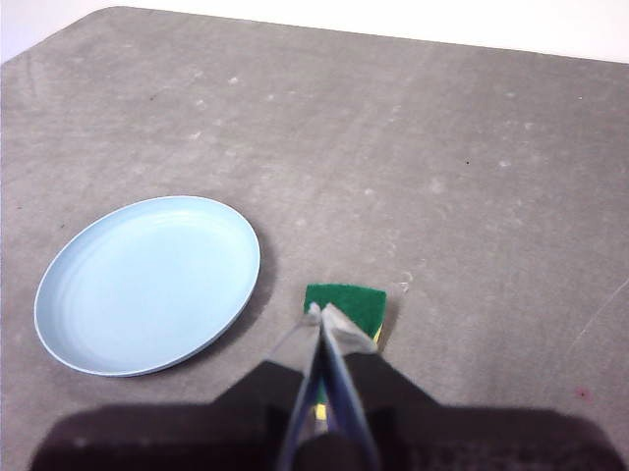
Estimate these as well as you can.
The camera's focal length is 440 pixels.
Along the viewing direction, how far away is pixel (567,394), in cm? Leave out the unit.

33.2

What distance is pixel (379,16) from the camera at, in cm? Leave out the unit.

73.6

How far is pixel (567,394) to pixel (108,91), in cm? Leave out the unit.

70.5

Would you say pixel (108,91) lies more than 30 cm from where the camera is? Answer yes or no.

yes

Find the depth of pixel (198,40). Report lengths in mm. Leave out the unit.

788

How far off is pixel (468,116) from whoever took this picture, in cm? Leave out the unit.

58.0

